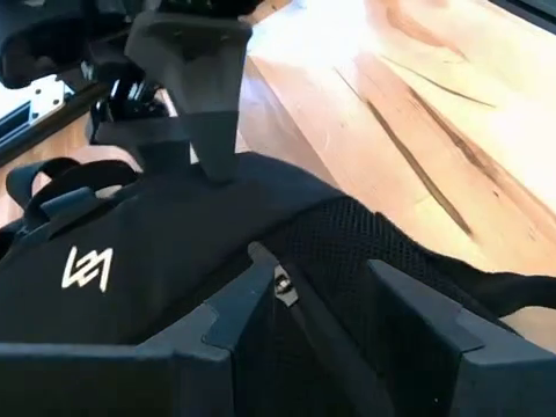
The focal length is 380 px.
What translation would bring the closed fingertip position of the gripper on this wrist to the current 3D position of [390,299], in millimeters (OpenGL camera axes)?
(12, 0, 28)

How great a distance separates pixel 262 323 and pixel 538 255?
18.6cm

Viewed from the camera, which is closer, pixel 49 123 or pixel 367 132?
pixel 367 132

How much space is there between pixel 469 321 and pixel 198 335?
0.048 m

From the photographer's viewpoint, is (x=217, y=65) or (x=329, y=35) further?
(x=329, y=35)

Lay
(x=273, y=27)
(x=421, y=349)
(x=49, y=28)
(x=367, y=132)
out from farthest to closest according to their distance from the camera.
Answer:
(x=273, y=27), (x=367, y=132), (x=49, y=28), (x=421, y=349)

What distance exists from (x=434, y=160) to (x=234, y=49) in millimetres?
150

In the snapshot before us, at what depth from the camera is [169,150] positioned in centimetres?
25.7

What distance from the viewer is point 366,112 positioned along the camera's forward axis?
30.1 cm

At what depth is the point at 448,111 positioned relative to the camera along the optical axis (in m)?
0.270

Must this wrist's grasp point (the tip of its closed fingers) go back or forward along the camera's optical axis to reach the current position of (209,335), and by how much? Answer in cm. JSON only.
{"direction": "back", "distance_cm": 4.7}

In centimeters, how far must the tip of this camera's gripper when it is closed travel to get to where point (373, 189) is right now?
16.4

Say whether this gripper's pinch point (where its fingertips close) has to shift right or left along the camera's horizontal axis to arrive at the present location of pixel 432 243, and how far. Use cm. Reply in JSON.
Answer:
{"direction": "right", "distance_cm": 8.1}

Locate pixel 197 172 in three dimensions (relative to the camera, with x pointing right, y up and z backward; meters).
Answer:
(-0.045, 0.020, -0.212)

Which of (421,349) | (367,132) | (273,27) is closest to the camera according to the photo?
(421,349)

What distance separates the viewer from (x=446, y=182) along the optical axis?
9.50 inches

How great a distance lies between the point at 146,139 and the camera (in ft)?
0.840

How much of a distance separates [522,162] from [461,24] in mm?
153

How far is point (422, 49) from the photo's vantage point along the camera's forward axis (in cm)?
31.4

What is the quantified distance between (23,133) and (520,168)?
21.69 inches

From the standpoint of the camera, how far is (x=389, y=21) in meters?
0.352

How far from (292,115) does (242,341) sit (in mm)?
294

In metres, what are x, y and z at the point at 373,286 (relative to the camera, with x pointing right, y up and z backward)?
(0.024, -0.019, -0.092)

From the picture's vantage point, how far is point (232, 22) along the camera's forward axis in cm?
19.8

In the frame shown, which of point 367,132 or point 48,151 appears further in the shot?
point 48,151

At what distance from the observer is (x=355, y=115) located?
1.000ft

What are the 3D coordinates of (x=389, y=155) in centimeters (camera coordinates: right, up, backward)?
(8.1, 3.8, -27.0)
